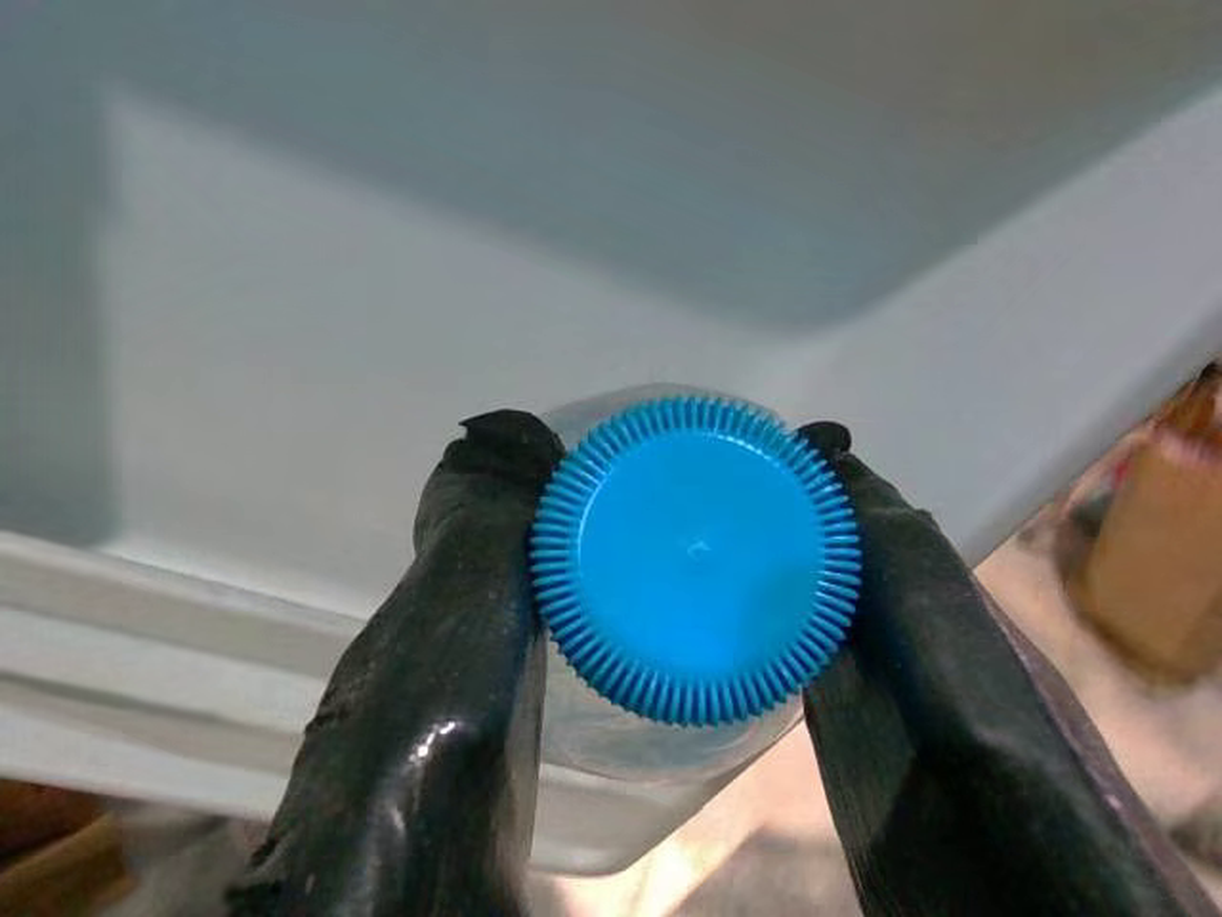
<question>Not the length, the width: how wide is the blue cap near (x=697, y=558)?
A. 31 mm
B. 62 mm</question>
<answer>A</answer>
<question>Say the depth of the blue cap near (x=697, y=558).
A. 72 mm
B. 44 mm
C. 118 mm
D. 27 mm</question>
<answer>A</answer>
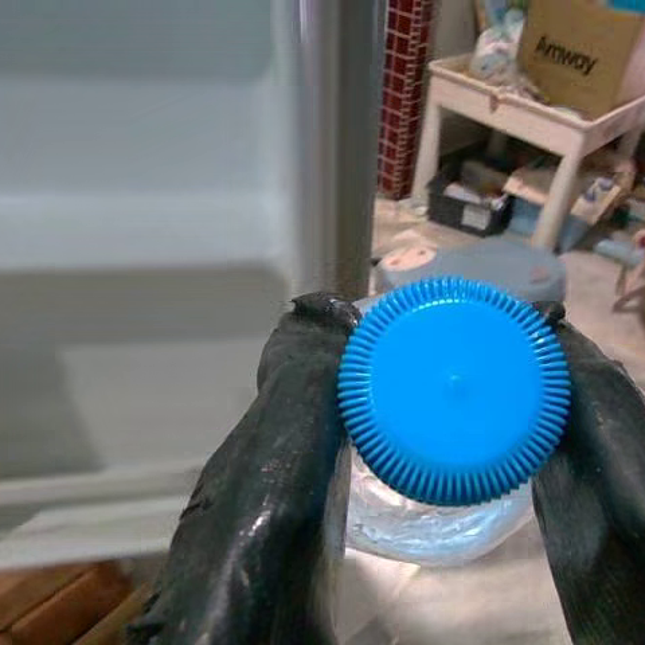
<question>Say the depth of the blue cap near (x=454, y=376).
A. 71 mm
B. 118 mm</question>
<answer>A</answer>
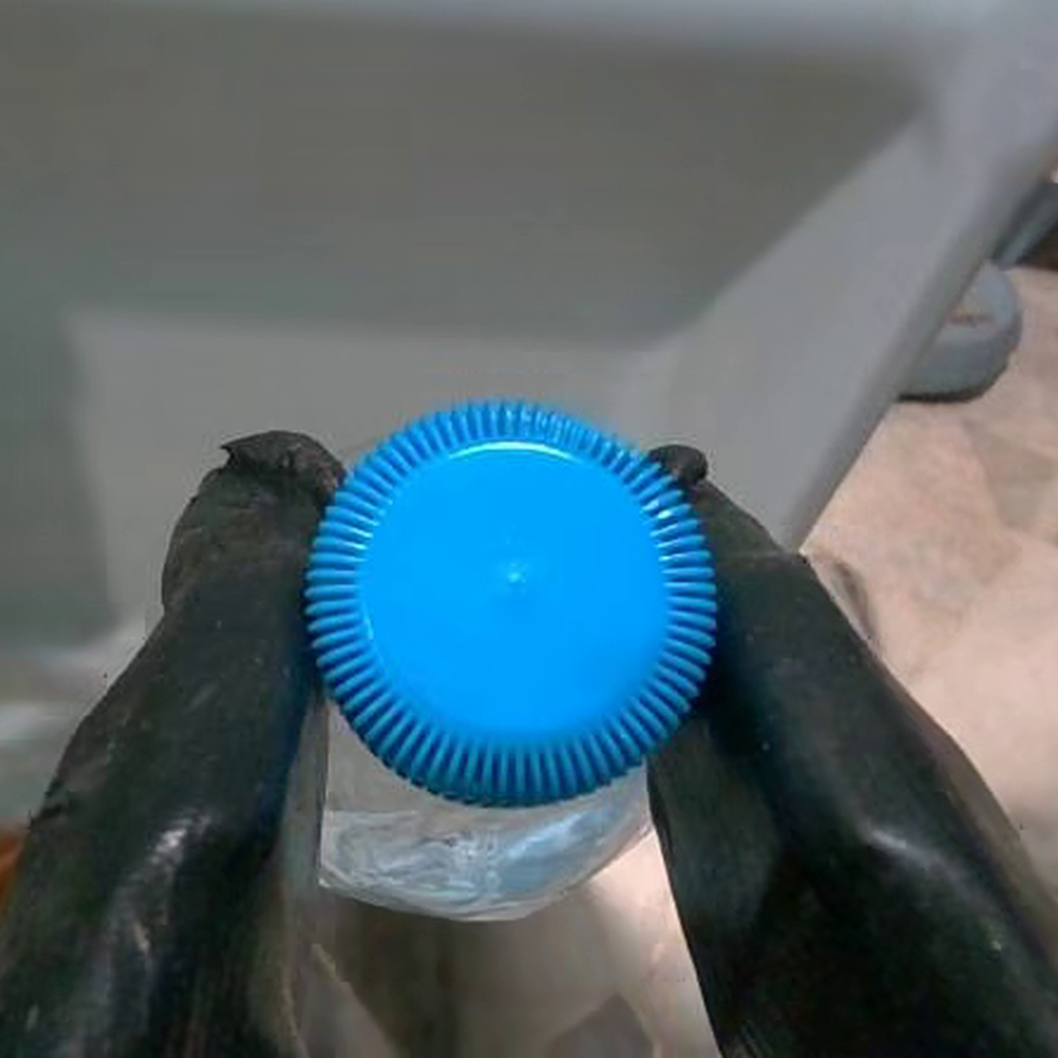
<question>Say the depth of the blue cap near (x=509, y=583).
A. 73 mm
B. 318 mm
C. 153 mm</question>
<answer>A</answer>
